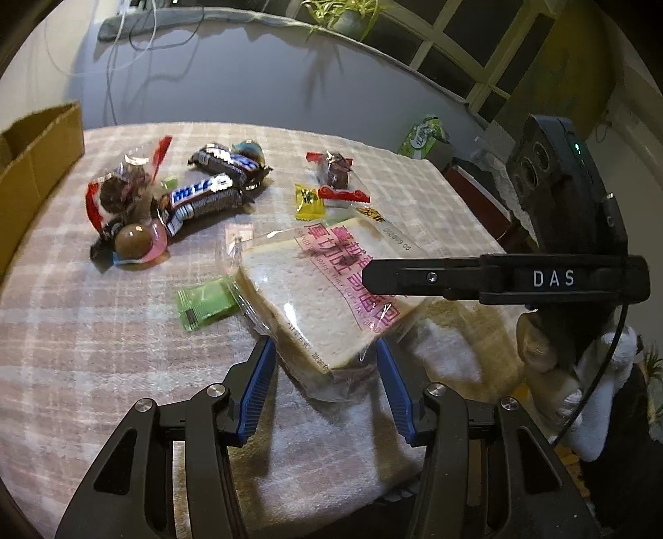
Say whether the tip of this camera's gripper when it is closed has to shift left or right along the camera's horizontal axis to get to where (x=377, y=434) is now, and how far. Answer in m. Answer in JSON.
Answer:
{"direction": "right", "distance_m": 0.029}

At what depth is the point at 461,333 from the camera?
0.198 meters

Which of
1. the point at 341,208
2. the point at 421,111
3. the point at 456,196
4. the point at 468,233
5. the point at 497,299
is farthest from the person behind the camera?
the point at 421,111

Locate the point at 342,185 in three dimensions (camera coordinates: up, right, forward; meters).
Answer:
(0.092, 0.017, 0.246)

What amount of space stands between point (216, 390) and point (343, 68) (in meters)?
0.829

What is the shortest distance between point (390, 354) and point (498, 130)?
131.9 cm

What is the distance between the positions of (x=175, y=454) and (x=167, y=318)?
73 millimetres

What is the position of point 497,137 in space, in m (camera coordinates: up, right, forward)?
(0.673, 0.831, 0.896)

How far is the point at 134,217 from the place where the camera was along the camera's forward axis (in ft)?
0.458

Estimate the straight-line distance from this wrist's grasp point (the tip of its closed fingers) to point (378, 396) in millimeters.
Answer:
49

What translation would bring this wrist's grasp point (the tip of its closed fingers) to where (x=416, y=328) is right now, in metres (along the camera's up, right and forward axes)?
(-0.005, 0.069, 0.052)

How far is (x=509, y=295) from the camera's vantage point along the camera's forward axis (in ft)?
0.240

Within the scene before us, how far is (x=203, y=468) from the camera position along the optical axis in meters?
0.042

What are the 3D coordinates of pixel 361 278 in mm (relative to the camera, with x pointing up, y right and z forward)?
(-1, 18, 134)

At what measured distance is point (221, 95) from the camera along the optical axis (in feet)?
1.748

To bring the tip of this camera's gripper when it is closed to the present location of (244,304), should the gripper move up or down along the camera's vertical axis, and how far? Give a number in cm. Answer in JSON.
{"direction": "up", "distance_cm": 2.0}

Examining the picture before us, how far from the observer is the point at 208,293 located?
0.137 m

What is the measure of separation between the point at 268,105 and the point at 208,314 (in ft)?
2.352

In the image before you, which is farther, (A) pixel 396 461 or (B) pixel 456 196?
(B) pixel 456 196

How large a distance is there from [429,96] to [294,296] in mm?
980

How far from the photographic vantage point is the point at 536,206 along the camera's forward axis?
0.395 feet

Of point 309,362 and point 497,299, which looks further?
point 309,362

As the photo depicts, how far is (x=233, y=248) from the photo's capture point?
163 mm

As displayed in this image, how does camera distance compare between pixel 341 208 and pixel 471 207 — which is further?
pixel 471 207

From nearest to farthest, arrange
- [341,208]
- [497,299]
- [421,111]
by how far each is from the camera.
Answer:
[497,299] < [341,208] < [421,111]

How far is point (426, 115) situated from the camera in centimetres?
78.1

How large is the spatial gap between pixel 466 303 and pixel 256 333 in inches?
7.95
